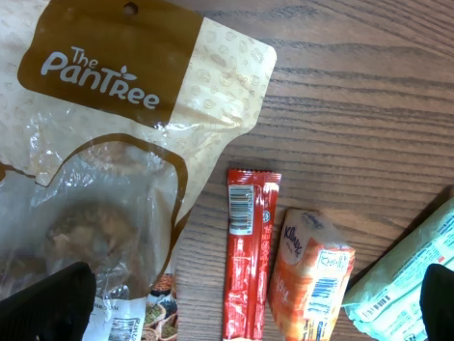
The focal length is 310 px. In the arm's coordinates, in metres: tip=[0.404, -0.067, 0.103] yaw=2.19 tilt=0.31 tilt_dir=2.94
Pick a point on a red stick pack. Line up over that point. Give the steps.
Red stick pack: at (252, 184)
Where the gripper would land: (213, 181)
Gap right in the image ≈ 0.024 m
Gap up in the image ≈ -0.001 m
Image right, in the arm's axes = (cos(yaw), sin(yaw)) = (cos(2.19), sin(2.19)) = (-0.580, 0.814)
Image up, in the arm's axes = (-sin(yaw), cos(yaw)) = (-0.814, -0.580)
Move = gap right × image right + gap up × image up = 0.024 × (-0.580, 0.814) + (-0.001) × (-0.814, -0.580) = (-0.013, 0.020) m
Target = tip + move = (0.404, -0.067) + (-0.013, 0.020) = (0.391, -0.047) m
Length of the move = √((-0.013)² + 0.020²) = 0.024 m
Lined up to begin with (within 0.02 m)? 0.024 ≥ 0.02, so no
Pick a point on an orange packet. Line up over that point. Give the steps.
Orange packet: at (314, 264)
Where the gripper would land: (213, 181)
Gap right in the image ≈ 0.050 m
Gap up in the image ≈ -0.035 m
Image right, in the arm's axes = (cos(yaw), sin(yaw)) = (cos(2.19), sin(2.19)) = (-0.580, 0.814)
Image up, in the arm's axes = (-sin(yaw), cos(yaw)) = (-0.814, -0.580)
Move = gap right × image right + gap up × image up = 0.050 × (-0.580, 0.814) + (-0.035) × (-0.814, -0.580) = (-0.001, 0.061) m
Target = tip + move = (0.404, -0.067) + (-0.001, 0.061) = (0.403, -0.006) m
Length of the move = √((-0.001)² + 0.061²) = 0.061 m
Lined up to begin with (within 0.02 m)? 0.061 ≥ 0.02, so no
